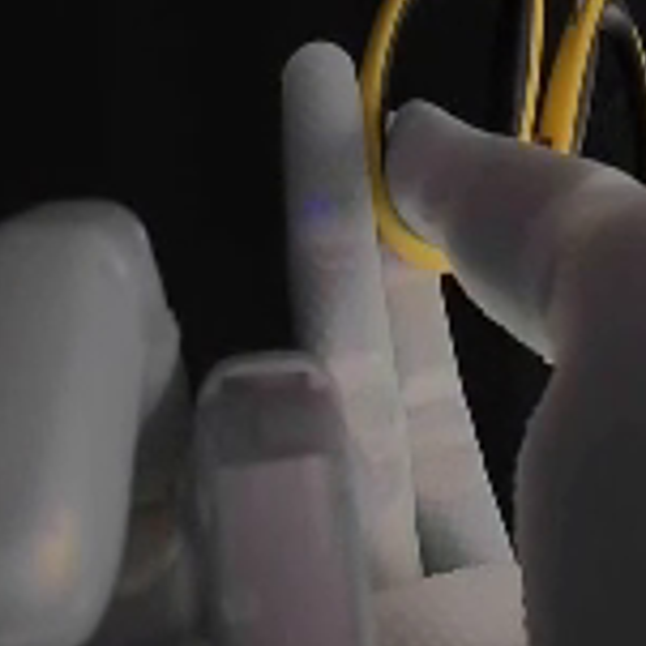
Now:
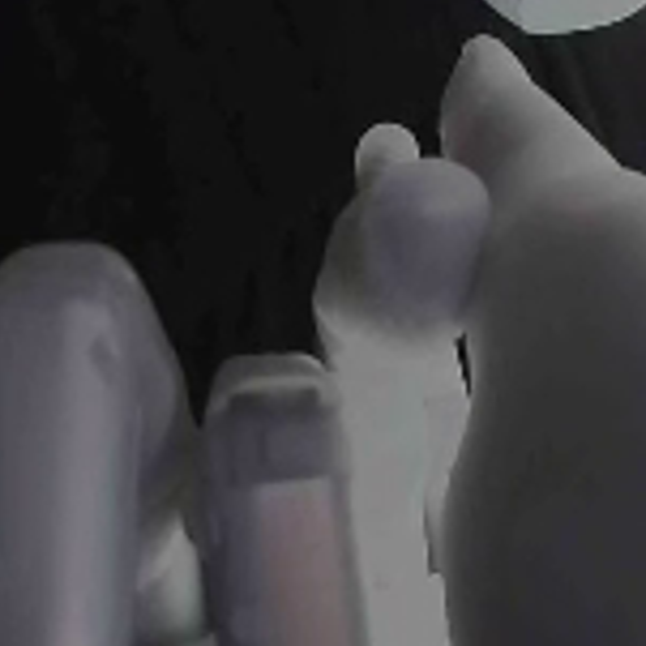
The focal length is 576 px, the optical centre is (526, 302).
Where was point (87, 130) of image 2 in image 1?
[332, 18]
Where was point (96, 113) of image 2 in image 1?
[342, 1]
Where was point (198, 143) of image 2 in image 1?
[456, 49]
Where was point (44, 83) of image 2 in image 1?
out of view
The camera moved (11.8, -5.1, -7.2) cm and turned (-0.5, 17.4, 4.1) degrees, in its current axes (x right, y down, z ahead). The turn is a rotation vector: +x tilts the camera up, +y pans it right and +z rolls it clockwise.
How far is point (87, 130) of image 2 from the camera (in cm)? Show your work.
In image 1: (332, 18)
Lens distortion: too large to triangulate
Estimated depth ≈ 46.6 cm
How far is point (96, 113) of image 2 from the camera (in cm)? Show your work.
In image 1: (342, 1)
Lens distortion: too large to triangulate
Estimated depth ≈ 47.3 cm
